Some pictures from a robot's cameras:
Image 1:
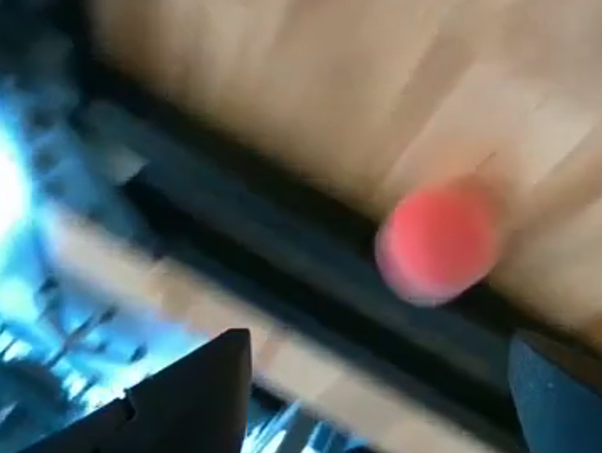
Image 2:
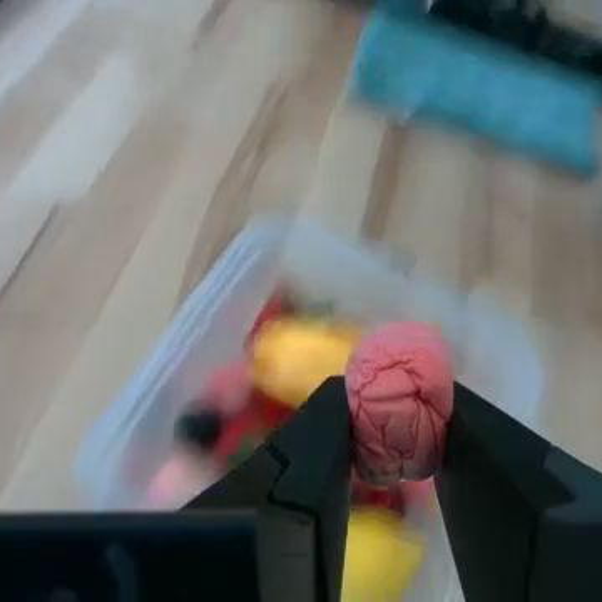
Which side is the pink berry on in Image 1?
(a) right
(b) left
a
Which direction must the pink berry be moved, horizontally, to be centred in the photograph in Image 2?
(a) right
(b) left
b
